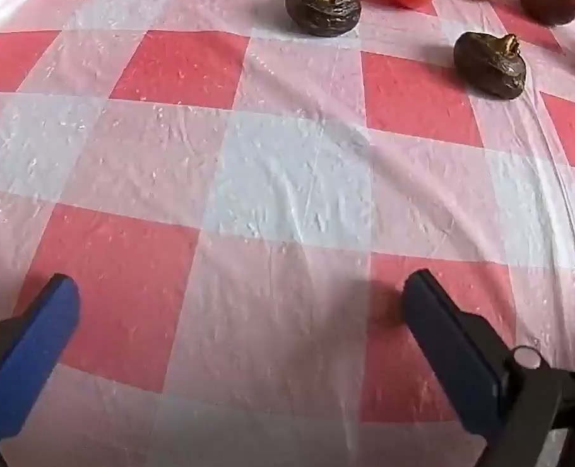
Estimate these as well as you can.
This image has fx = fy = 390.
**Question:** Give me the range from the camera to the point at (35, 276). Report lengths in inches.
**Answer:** Looks like 4.4 inches.

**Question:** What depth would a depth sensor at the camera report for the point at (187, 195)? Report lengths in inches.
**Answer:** Looks like 5.2 inches.

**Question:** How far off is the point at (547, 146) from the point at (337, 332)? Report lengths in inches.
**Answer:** Approximately 5.7 inches.

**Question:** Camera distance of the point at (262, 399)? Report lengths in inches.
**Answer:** Maybe 4.1 inches.

